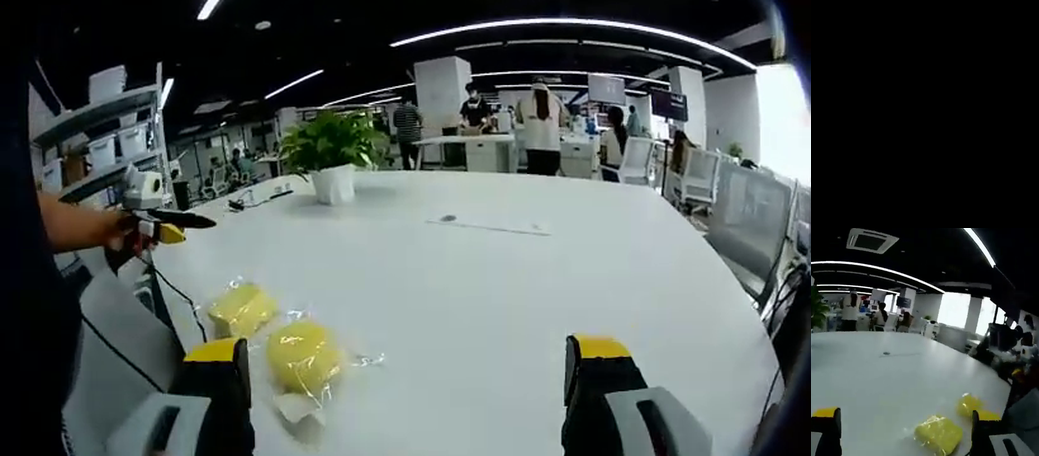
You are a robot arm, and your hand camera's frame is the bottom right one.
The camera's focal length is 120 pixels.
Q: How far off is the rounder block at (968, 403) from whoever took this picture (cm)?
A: 28.5 cm.
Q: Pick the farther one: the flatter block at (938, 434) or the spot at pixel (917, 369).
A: The spot at pixel (917, 369).
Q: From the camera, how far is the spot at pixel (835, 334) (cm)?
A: 69.5 cm.
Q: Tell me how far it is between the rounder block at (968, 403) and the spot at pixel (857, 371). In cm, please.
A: 38.1 cm.
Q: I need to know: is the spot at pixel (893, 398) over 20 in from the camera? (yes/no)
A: No.
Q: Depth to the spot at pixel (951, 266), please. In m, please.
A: 3.056 m.
